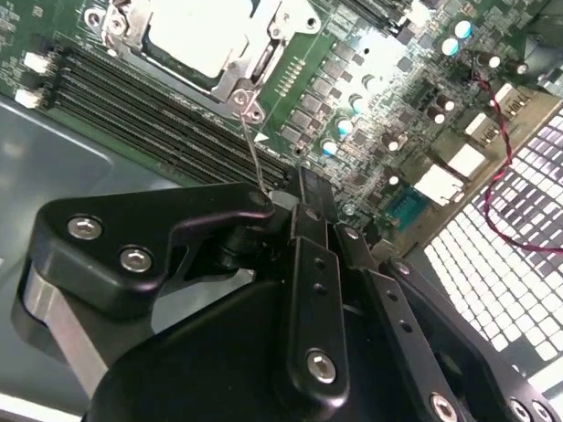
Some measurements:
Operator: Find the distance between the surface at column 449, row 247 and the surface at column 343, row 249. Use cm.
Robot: 10.6 cm
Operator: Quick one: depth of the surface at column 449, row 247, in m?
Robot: 0.192 m
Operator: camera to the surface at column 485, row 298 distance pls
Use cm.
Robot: 15.8 cm
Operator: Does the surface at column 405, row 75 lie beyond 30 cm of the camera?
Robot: nope
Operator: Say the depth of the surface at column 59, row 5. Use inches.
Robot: 7.1 in
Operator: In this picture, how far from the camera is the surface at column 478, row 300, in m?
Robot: 0.161 m
